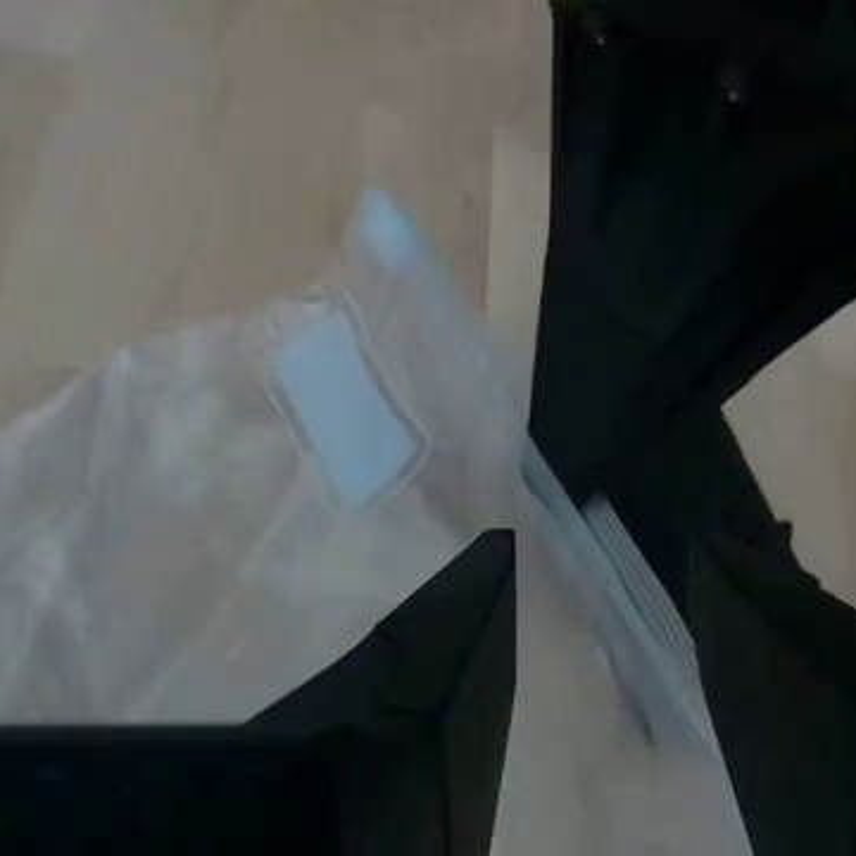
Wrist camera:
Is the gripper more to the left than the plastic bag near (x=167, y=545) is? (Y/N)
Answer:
N
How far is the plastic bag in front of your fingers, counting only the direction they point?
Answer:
approx. 0.07 metres
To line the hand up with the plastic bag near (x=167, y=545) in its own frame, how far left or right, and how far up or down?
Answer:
0.10 metres to the left and 0.03 metres down
